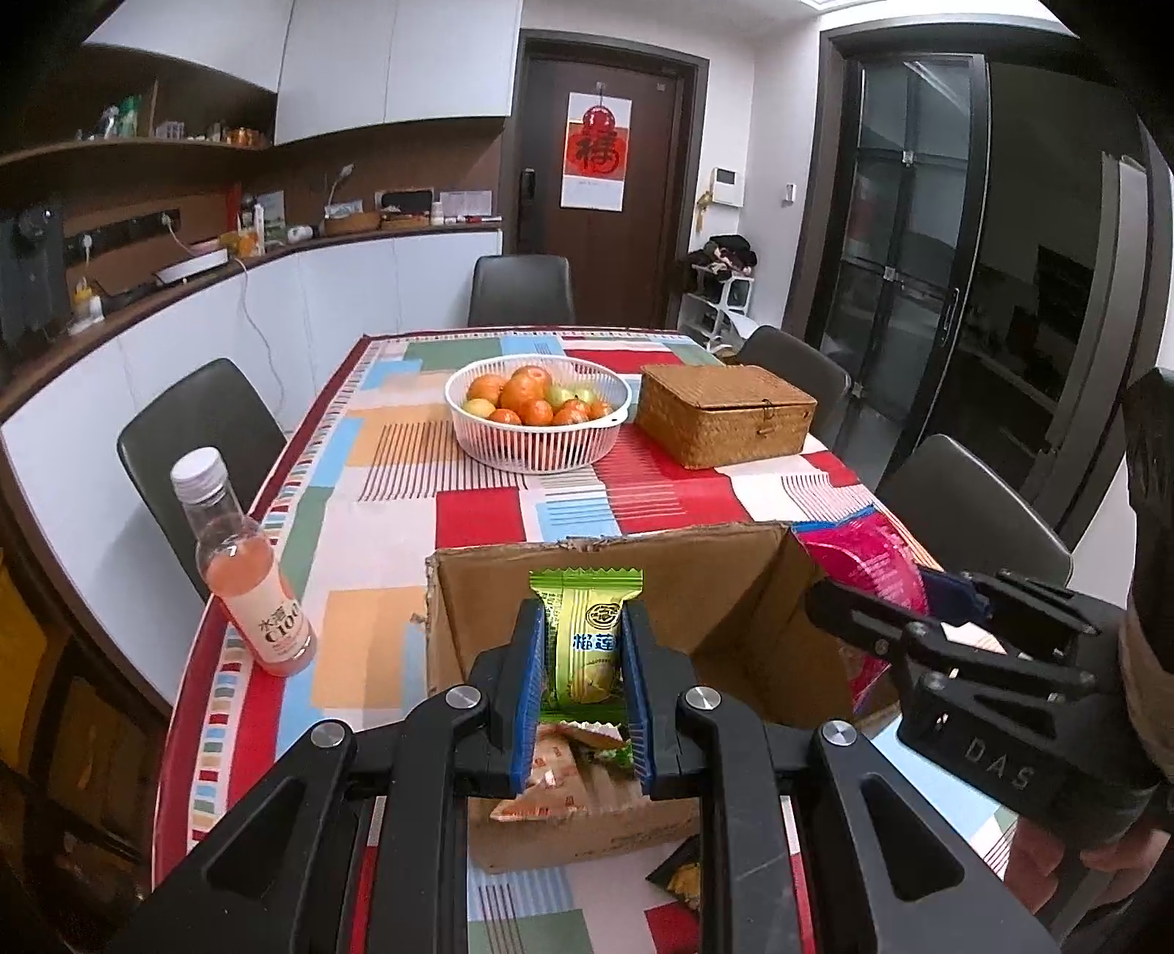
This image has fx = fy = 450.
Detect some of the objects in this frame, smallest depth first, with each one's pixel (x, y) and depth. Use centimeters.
- cardboard box: [728, 597], 30.5 cm
- white plastic fruit basket: [519, 449], 53.3 cm
- orange fruit: [536, 412], 54.4 cm
- brown wicker box: [704, 416], 55.5 cm
- orange fruit: [520, 390], 60.6 cm
- orange fruit: [489, 387], 63.7 cm
- black chair: [785, 355], 88.4 cm
- black chair: [524, 290], 155.3 cm

